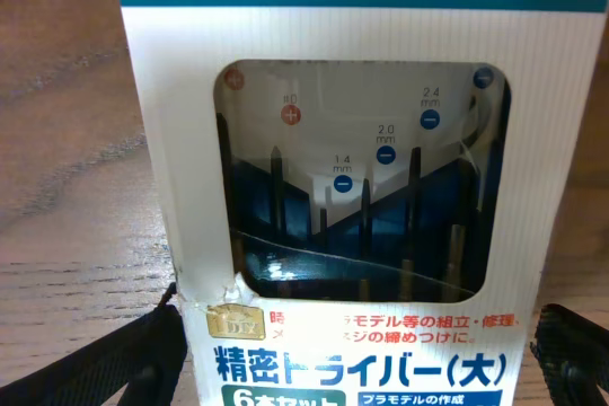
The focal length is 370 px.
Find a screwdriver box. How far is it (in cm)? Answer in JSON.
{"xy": [362, 123], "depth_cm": 7.6}
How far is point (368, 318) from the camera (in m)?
0.073
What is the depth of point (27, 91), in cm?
7.9
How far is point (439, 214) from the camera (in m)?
0.079
